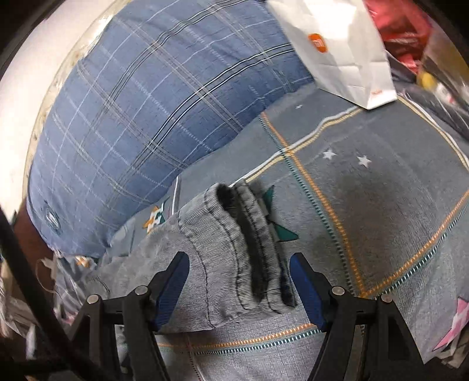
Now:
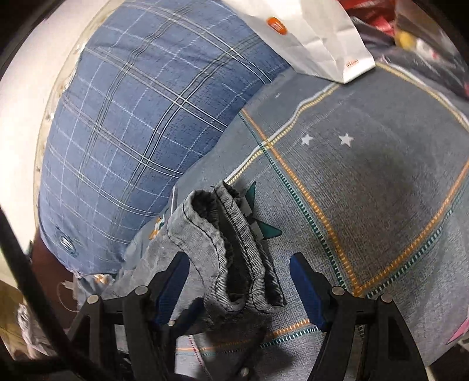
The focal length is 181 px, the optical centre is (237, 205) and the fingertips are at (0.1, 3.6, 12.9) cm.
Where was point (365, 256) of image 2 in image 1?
[372, 265]
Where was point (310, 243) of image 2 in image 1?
[327, 249]
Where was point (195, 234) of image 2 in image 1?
[211, 227]
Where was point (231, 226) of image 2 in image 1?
[249, 225]
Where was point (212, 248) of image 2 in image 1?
[228, 243]
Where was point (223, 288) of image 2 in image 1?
[248, 283]
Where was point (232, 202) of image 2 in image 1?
[253, 202]
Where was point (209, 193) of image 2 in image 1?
[230, 189]
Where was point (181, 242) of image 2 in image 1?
[193, 234]
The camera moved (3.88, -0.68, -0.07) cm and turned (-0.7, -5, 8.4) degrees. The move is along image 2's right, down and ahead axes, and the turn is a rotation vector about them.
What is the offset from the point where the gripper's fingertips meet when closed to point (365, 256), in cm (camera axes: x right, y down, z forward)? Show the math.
Same point in image 1: (372, 265)
Lens distortion: too large to triangulate
Depth ≈ 11.1 cm
Right of the camera ≈ 10.1 cm
Down from the camera ≈ 4.0 cm
From the fingertips = (right, down, depth) - fingertips = (10.1, 4.0, 11.1) - (0.1, 3.6, 12.9) = (10.0, 0.4, -1.8) cm
Would closing now pinch that exact spot? no
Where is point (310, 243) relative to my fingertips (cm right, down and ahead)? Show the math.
Same point in image 1: (327, 249)
Lens distortion: too large to triangulate
Depth ≈ 14.6 cm
Right of the camera ≈ 6.4 cm
Down from the camera ≈ 3.3 cm
From the fingertips = (right, down, depth) - fingertips = (6.4, 3.3, 14.6) - (0.1, 3.6, 12.9) = (6.3, -0.3, 1.7) cm
Would closing now pinch that exact spot? no
